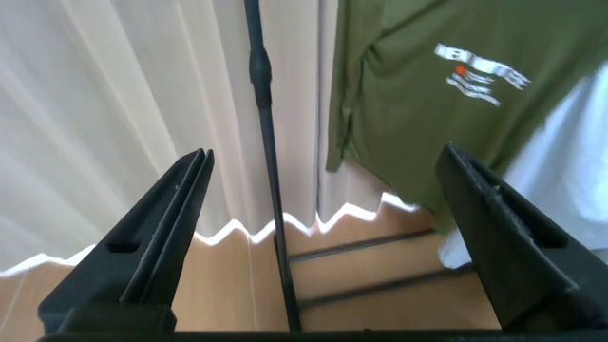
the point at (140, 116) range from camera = 0.749 meters.
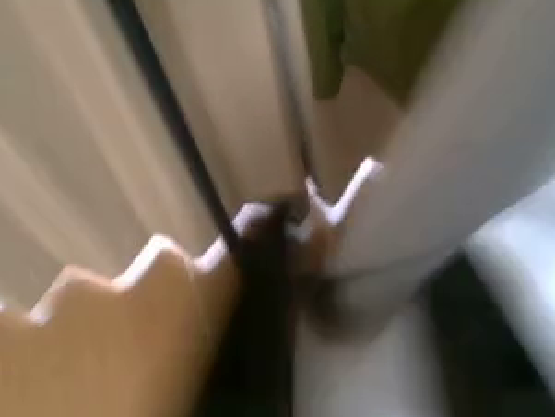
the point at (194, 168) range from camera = 0.664 meters.
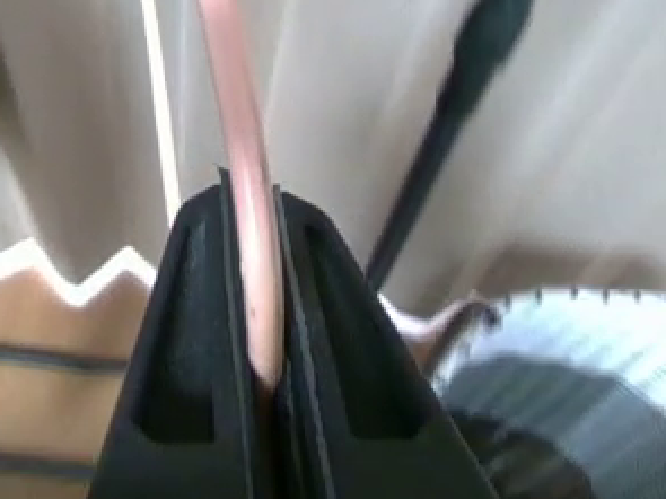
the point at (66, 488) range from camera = 0.958 meters.
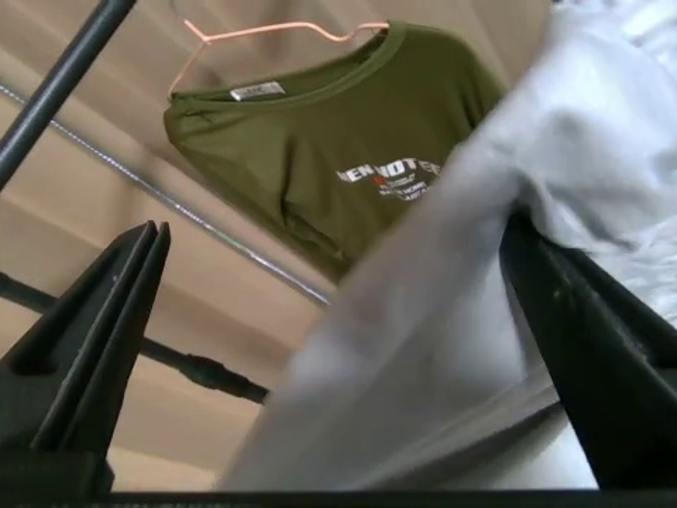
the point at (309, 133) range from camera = 0.492 meters.
